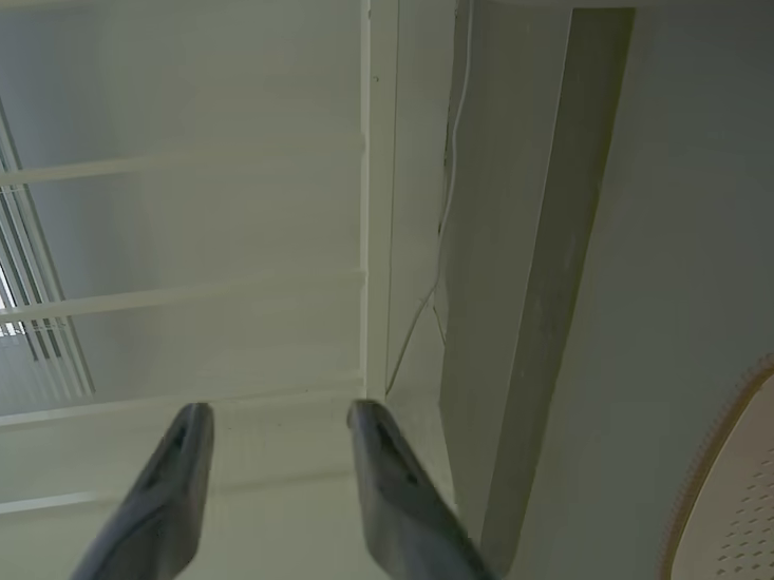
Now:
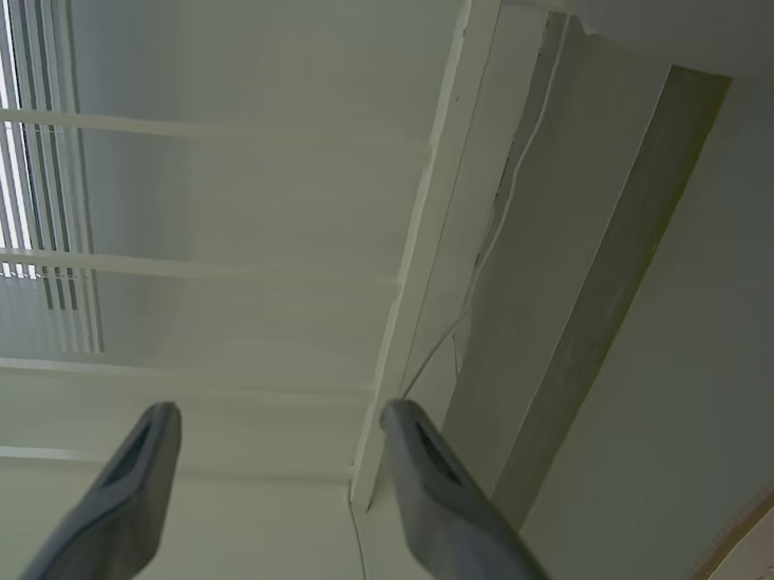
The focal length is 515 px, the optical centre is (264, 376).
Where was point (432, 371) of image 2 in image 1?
[416, 345]
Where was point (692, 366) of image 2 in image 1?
[656, 291]
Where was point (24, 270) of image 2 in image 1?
[3, 329]
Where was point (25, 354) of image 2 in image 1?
[23, 409]
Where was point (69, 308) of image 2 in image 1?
[53, 356]
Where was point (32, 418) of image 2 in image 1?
[41, 469]
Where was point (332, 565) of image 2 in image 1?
[359, 554]
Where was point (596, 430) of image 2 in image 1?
[582, 372]
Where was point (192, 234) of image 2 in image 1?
[158, 261]
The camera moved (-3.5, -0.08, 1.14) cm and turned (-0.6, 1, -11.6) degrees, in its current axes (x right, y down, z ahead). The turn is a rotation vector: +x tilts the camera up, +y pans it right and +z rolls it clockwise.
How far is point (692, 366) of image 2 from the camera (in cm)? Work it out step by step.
Match in image 1: (656, 291)
Lens distortion: too large to triangulate
Depth by eye: about 54.9 cm
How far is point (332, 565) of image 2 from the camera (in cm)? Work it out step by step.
Match in image 1: (359, 554)
Lens distortion: small
Without the rotation = (359, 554) rotated by (0.6, -1, 11.6) degrees = (313, 562)
Shift in x = 313 - 332 = -19 px
Pixels from centre = 313 - 264 = 49 px
Depth = (focal length * move right - pixels from centre * move ahead) / shift = (515 * (-3.5) - 49 * 1.14) / (-19) = (-1802.5 - 55.86) / (-19) = -1858.36 / (-19) = 97.8 cm
